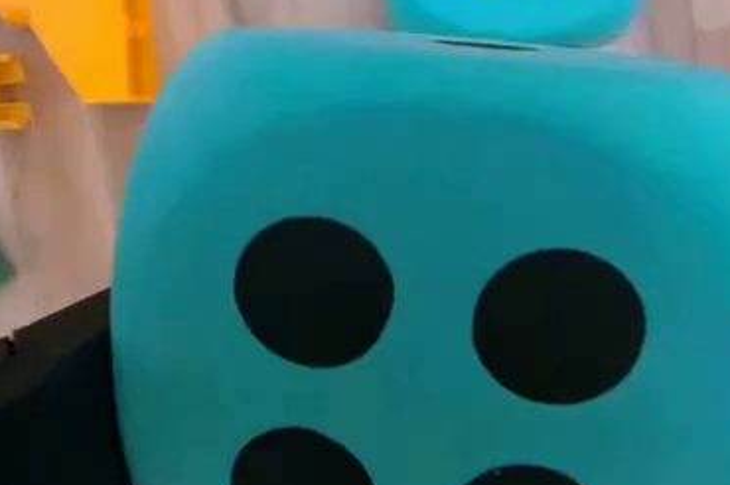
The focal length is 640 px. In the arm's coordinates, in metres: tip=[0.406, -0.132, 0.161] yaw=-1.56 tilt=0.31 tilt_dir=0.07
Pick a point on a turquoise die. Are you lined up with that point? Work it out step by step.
Turquoise die: at (466, 294)
Spot straight below the gripper: (440, 287)
Gap right in the picture ≈ -0.001 m
Gap up in the picture ≈ 0.010 m
Picture right, in the arm's axes = (cos(yaw), sin(yaw)) = (cos(-1.56), sin(-1.56)) = (0.011, -1.000)
Picture up, in the arm's axes = (-sin(yaw), cos(yaw)) = (1.000, 0.011)
Move = gap right × picture right + gap up × picture up = -0.001 × (0.011, -1.000) + 0.010 × (1.000, 0.011) = (0.010, 0.001) m
Target = tip + move = (0.406, -0.132) + (0.010, 0.001) = (0.416, -0.131) m
Distance to move = √(0.010² + 0.001²) = 0.010 m
Lined up (within 0.02 m)? 0.010 < 0.02, so yes
